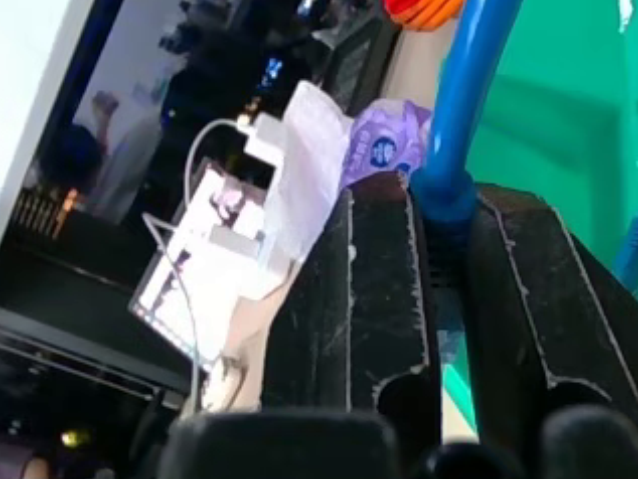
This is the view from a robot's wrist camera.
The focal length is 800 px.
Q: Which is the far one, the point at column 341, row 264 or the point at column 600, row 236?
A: That's the point at column 600, row 236.
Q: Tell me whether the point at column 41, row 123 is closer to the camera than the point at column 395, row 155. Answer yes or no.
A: no
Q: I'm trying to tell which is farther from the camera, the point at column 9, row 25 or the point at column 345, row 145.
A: Looks like the point at column 9, row 25.
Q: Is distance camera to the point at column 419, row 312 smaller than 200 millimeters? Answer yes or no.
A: yes
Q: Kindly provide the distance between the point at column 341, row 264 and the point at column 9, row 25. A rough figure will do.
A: Roughly 1013 millimeters.
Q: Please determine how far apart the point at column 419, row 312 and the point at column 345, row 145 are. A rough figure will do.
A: Around 435 millimeters.
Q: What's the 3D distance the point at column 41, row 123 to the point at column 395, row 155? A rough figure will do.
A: approx 753 millimeters
